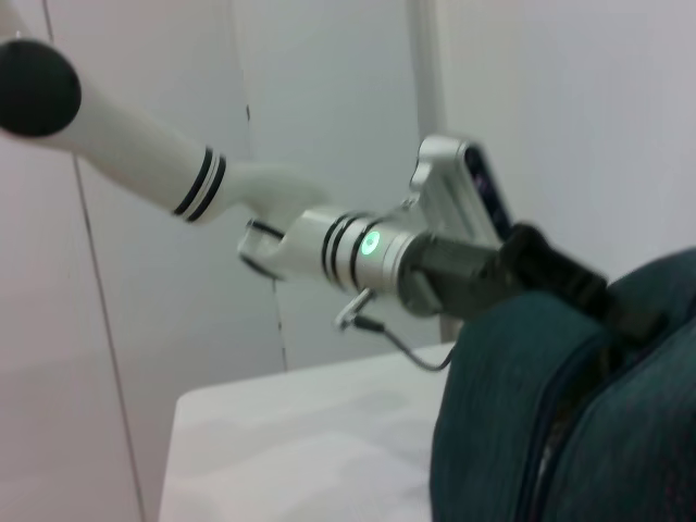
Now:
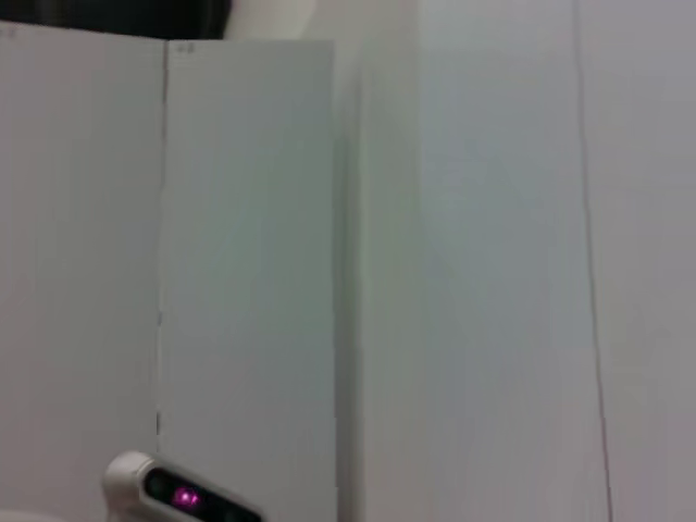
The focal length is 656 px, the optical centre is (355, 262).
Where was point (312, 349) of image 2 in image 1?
[396, 100]
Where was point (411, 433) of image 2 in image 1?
[510, 150]
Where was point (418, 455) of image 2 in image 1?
[518, 168]
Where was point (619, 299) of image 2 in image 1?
out of view
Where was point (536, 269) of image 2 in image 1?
out of view
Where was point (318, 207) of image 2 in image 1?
out of view
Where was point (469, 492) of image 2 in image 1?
[574, 183]
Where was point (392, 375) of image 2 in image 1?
[485, 103]
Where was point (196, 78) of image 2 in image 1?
out of view
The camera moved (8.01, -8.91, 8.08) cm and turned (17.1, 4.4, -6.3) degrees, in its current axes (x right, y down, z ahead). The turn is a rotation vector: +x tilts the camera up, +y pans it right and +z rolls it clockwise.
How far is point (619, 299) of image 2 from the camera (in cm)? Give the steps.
Match in image 1: out of view, so can't triangulate
Depth by eye: about 58.1 cm
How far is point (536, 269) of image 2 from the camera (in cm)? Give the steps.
Match in image 1: out of view, so can't triangulate
Depth by eye: about 69.6 cm
